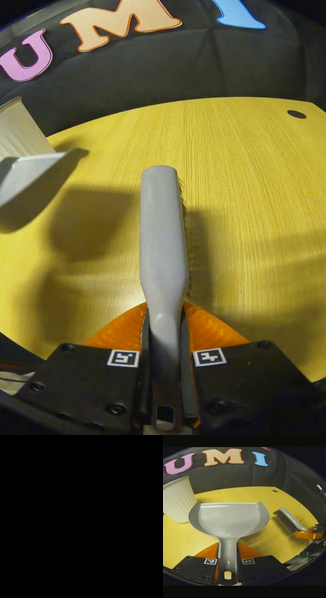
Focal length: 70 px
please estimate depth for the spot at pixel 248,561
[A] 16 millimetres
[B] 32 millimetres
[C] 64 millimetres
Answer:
C
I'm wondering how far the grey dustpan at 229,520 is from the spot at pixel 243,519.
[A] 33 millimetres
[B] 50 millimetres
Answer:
A
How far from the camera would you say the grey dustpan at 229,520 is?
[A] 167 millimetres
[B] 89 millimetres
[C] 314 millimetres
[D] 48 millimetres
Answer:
A
